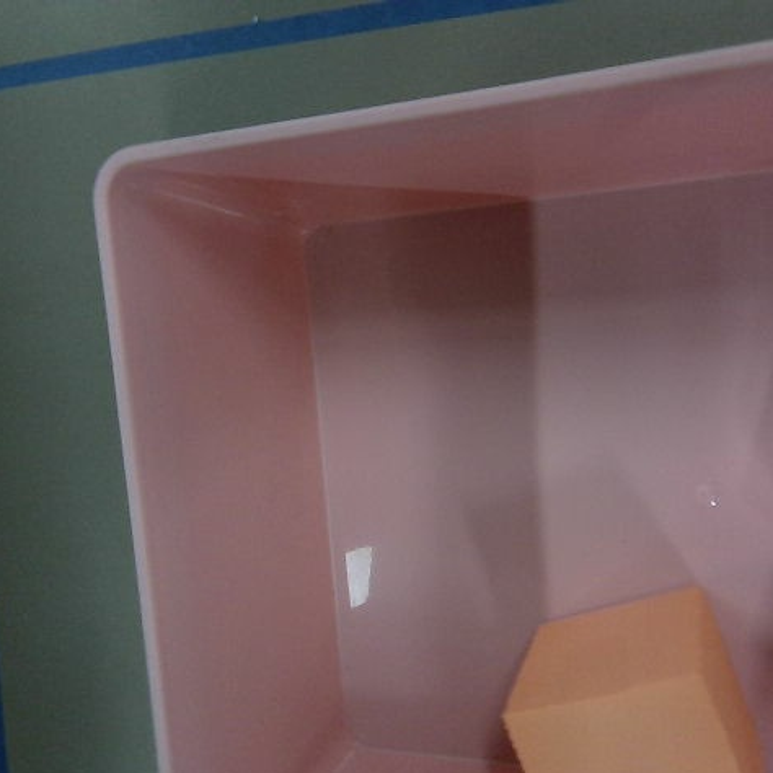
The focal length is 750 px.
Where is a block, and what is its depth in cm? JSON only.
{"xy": [625, 697], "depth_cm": 22.6}
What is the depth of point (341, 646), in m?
0.319
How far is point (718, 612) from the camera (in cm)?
27.1
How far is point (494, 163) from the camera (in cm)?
23.2
